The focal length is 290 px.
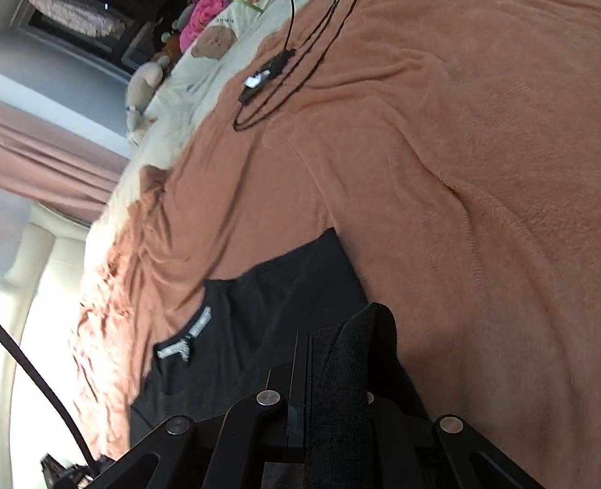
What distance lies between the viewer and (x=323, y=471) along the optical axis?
58mm

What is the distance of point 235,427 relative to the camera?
66 millimetres

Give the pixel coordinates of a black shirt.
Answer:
[268, 319]

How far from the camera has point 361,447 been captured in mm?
61

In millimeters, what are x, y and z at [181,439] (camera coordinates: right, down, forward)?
(-31, 48, 59)

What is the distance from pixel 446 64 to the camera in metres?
0.209

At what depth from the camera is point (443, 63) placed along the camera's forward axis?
21.3 centimetres

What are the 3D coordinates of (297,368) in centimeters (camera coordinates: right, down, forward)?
(-0.1, 4.1, 9.3)

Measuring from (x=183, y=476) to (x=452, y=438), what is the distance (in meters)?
0.067

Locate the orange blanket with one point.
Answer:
[506,182]

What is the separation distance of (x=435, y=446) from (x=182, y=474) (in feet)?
0.211

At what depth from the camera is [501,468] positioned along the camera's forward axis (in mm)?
44

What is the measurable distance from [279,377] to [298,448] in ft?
0.101

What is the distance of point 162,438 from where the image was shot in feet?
0.193

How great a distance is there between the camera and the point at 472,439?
0.182 ft

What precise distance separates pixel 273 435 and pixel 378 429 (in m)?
0.028
